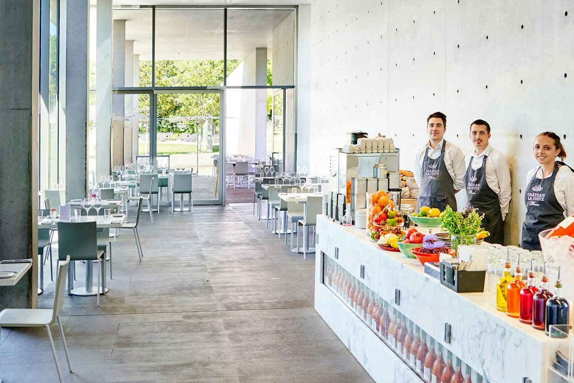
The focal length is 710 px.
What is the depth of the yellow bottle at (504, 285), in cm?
335.0
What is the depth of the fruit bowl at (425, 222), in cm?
531.6
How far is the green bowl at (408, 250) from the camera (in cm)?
464.1
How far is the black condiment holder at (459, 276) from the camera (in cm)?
367.0
